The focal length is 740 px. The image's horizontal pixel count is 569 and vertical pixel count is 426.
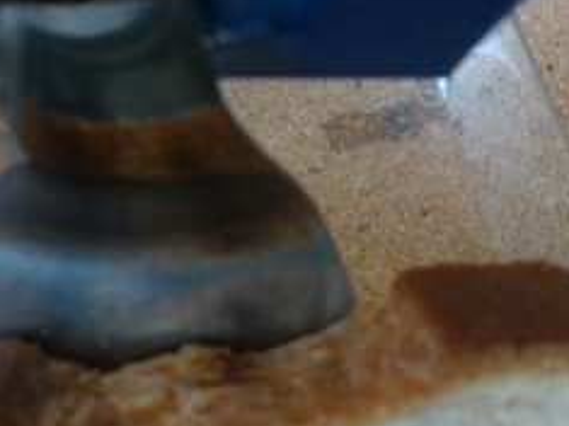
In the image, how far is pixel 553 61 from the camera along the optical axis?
0.238m

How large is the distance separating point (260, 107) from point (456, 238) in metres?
0.076

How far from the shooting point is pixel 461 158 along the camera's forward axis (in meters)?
0.239

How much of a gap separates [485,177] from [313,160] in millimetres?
56

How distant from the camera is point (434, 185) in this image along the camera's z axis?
0.787ft

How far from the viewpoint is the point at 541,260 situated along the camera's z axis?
24.3 centimetres

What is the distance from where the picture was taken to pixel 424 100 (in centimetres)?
23.7

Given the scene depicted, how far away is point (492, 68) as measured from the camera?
23.7 cm

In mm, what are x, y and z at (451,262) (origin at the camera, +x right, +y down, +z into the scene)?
(55, 16, 242)

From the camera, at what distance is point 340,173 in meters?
0.239

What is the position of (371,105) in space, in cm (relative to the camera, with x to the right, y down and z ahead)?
(2.8, -3.4, 23.7)

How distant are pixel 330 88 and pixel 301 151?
0.072ft

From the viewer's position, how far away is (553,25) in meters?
0.237

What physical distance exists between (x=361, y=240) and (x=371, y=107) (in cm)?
4.3

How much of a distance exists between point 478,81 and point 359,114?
0.039 metres

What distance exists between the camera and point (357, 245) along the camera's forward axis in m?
0.241

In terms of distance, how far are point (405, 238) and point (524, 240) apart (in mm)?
39

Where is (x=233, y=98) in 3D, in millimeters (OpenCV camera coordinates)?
(-16, -37, 236)
